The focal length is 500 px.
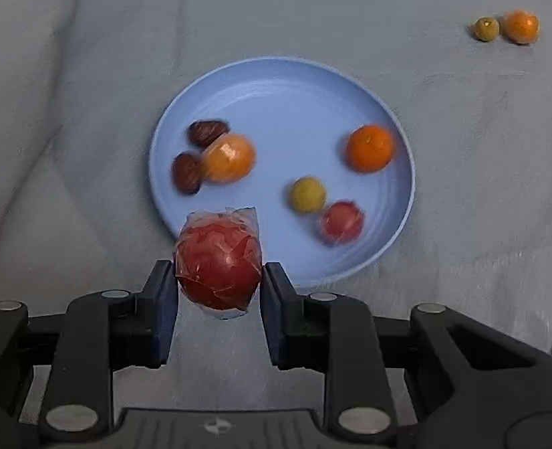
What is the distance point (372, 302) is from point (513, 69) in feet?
0.968

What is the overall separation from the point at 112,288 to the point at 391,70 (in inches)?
12.26

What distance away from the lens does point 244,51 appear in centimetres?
43.5

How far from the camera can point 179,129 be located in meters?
0.377

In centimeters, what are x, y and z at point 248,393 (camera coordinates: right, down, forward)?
(-1.6, 11.3, 31.9)

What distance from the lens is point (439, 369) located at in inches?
3.06

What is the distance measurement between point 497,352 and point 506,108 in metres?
0.416

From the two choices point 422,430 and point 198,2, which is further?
point 198,2

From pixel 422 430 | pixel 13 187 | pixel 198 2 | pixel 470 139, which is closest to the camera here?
pixel 422 430

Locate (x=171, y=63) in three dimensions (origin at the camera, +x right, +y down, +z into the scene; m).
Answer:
(-0.093, -0.143, 0.422)

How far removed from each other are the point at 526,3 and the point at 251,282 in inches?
21.62

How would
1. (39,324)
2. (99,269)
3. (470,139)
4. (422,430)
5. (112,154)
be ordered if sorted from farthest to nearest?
1. (470,139)
2. (112,154)
3. (99,269)
4. (39,324)
5. (422,430)

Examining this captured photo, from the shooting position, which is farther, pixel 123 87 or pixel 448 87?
pixel 448 87

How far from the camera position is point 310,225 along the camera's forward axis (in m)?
0.364

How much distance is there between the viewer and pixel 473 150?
40.9cm

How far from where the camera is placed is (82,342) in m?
0.082

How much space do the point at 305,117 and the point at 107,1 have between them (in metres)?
0.240

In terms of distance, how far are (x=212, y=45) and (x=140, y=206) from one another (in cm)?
17.6

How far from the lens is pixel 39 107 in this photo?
0.309m

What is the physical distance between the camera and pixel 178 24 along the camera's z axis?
0.442 m

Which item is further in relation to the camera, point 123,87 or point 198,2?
point 198,2

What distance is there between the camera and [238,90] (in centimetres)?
40.0

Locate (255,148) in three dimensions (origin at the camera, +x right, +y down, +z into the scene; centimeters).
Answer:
(-1.6, -5.9, 38.5)
